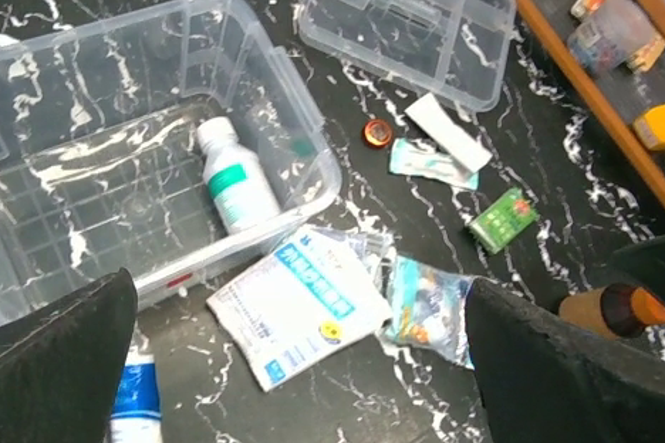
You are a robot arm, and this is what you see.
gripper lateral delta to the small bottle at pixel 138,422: Left: 4.1 inches.
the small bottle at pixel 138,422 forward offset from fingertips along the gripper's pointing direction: 1.9 inches.
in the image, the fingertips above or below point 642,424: Above.
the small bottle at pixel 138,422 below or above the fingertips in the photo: Below.
